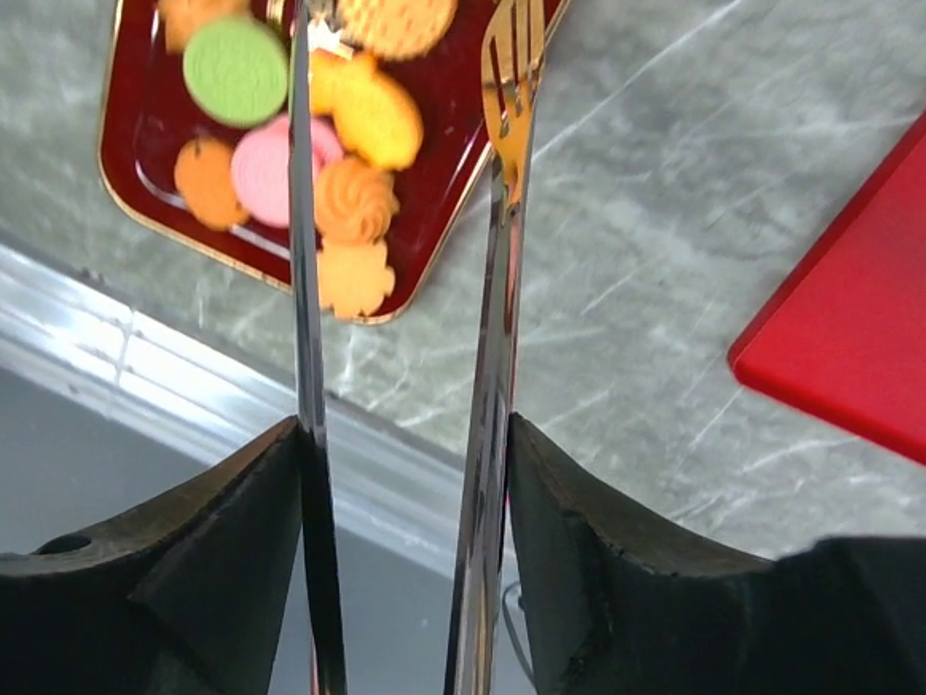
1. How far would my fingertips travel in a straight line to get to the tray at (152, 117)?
23.5cm, roughly.
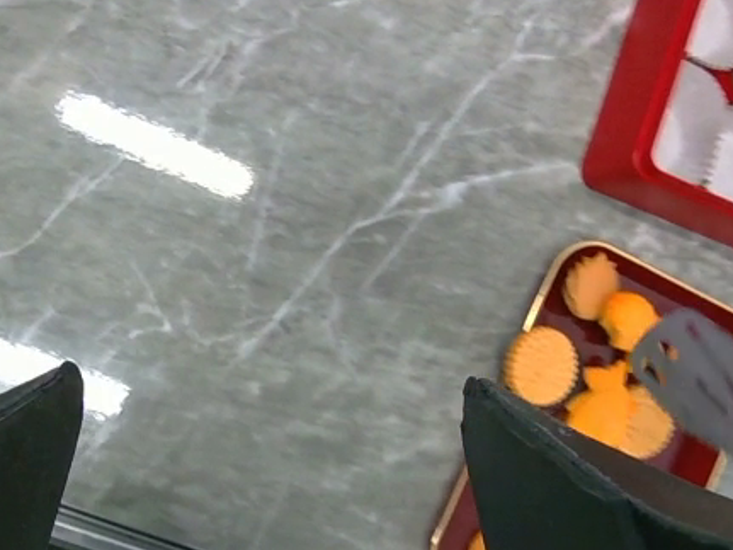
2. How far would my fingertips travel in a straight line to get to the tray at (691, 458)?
41.3cm, roughly.
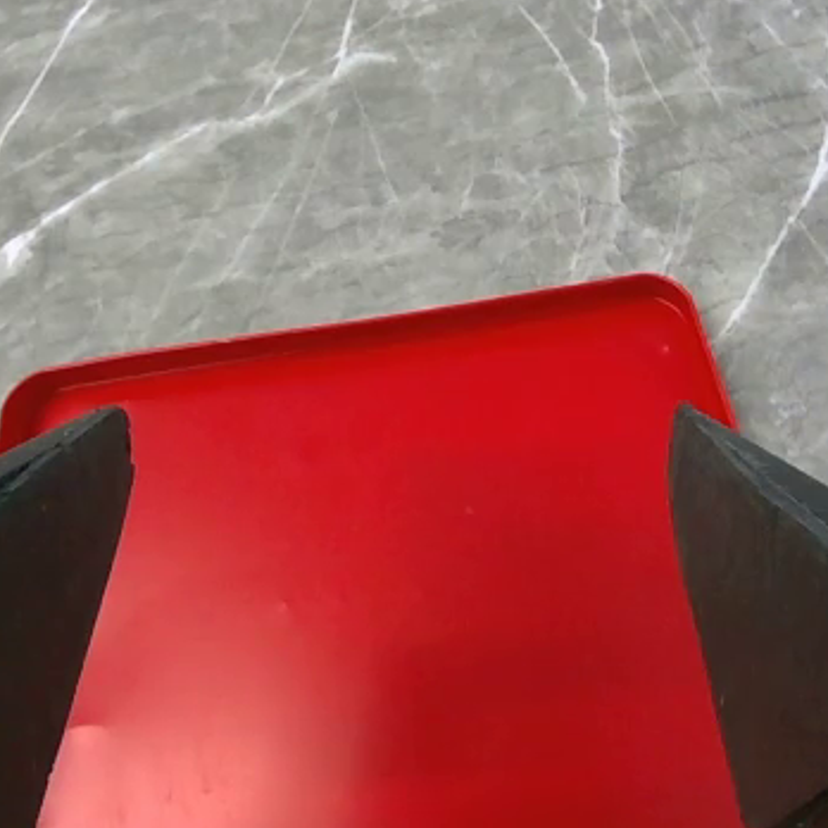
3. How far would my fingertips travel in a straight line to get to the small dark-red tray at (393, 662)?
9.8cm, roughly.
